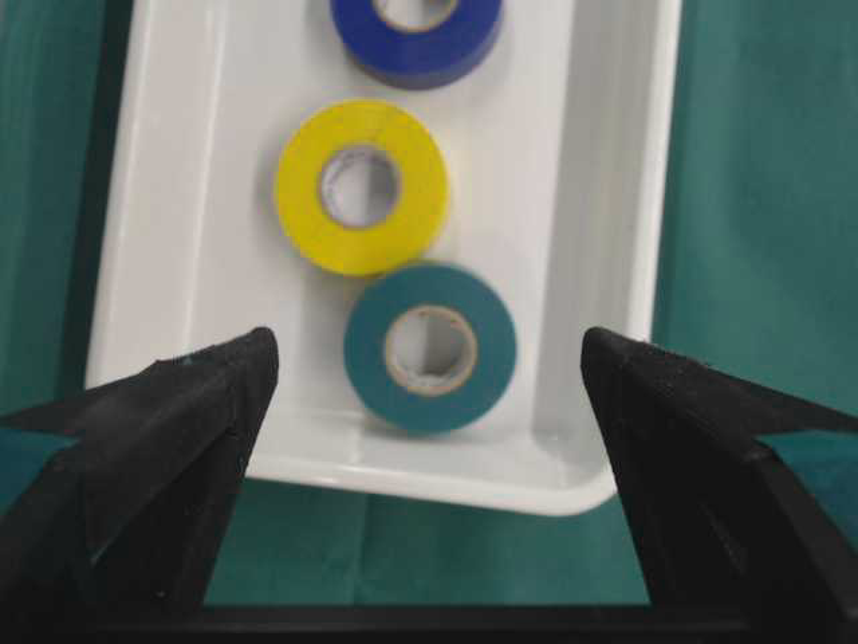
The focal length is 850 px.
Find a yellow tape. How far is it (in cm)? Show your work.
Location: (353, 124)
Edge pixels: (333, 106), (387, 268)
Span in pixels = sqrt((387 - 333)^2 + (268 - 106)^2) = 171 px
True span ≈ 7.4 cm
Distance from the camera = focal length * true span / span in pixels = 850 * 7.4 / 171 = 36.8 cm
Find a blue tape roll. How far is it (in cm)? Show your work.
Location: (426, 59)
Edge pixels: (345, 44), (492, 44)
Span in pixels = 492 - 345 = 147 px
True span ≈ 6.4 cm
Distance from the camera = focal length * true span / span in pixels = 850 * 6.4 / 147 = 37.0 cm
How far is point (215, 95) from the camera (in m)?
0.40
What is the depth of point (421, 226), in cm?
35.9
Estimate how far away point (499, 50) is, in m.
0.38
